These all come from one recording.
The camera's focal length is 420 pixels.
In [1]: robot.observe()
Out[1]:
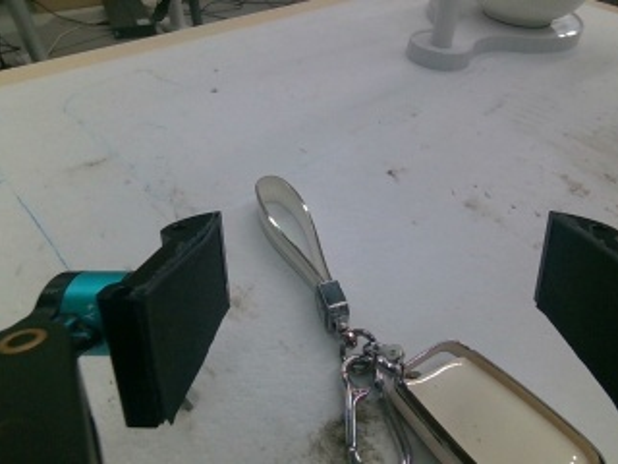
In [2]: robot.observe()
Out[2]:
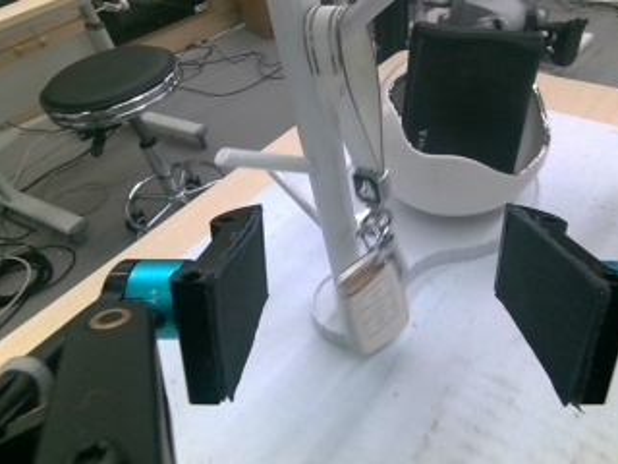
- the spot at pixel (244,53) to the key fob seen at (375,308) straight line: 233 cm
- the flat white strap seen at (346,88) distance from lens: 17 cm
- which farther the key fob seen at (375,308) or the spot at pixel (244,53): the spot at pixel (244,53)
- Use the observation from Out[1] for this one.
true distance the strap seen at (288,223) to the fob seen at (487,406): 12 cm
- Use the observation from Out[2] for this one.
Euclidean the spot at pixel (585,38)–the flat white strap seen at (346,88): 237 cm
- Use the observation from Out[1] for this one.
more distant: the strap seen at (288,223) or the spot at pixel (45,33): the spot at pixel (45,33)
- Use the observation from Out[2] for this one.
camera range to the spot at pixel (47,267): 135 cm
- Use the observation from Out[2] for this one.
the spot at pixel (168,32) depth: 237 cm
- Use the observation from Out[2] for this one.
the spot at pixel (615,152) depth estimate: 36 cm
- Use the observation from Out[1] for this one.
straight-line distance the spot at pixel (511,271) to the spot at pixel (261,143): 17 cm
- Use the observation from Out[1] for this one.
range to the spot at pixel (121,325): 7 cm
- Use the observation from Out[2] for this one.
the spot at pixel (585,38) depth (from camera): 192 cm
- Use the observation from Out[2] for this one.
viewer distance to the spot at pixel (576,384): 7 cm
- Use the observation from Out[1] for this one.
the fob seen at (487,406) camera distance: 14 cm
